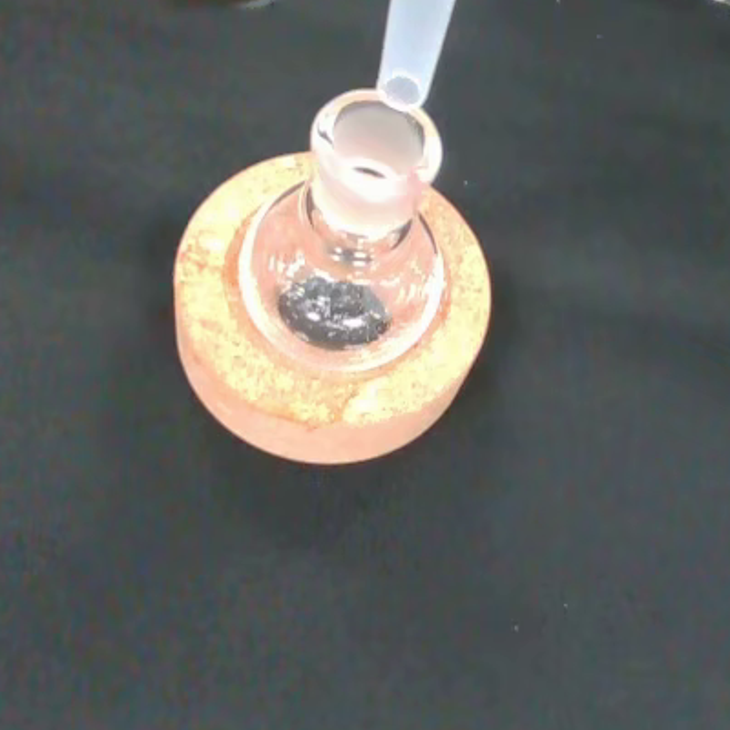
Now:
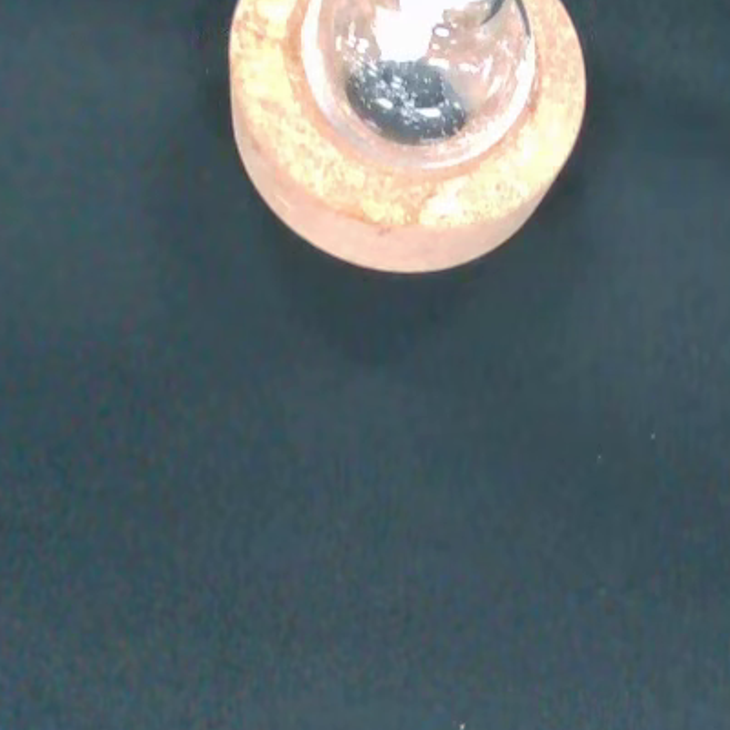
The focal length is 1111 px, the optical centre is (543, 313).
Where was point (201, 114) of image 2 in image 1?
[150, 331]
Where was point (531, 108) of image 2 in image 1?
[443, 315]
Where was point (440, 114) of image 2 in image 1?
[364, 323]
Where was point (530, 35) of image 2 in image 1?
[438, 254]
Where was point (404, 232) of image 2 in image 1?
[330, 429]
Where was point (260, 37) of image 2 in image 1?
[201, 266]
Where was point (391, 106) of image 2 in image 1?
[318, 319]
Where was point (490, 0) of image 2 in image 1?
[396, 231]
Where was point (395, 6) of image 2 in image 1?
[316, 238]
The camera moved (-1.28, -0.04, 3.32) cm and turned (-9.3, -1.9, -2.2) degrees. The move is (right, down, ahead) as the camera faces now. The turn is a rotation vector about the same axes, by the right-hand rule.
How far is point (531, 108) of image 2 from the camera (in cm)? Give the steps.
In image 1: (443, 315)
Lens distortion: small
With the camera's turn undone = (443, 315) rotated by (9.3, 1.9, 2.2) degrees = (483, 130)
Parallax in x = 483 - 531 = -48 px
Pixels from centre = 483 - 543 = -60 px
Depth = (focal length * move right - pixels from centre * move ahead) / parallax = (1111 * (-1.28) - (-60) * 3.32) / (-48) = (-1422.08 - (-199.2)) / (-48) = -1222.88 / (-48) = 25.5 cm
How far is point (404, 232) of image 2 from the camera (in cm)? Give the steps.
In image 1: (330, 429)
Lens distortion: small
With the camera's turn undone = (330, 429) rotated by (9.3, 1.9, 2.2) degrees = (368, 241)
Parallax in x = 368 - 404 = -36 px
Pixels from centre = 368 - 543 = -175 px
Depth = (focal length * move right - pixels from centre * move ahead) / parallax = (1111 * (-1.28) - (-175) * 3.32) / (-36) = (-1422.08 - (-581)) / (-36) = -841.08 / (-36) = 23.4 cm
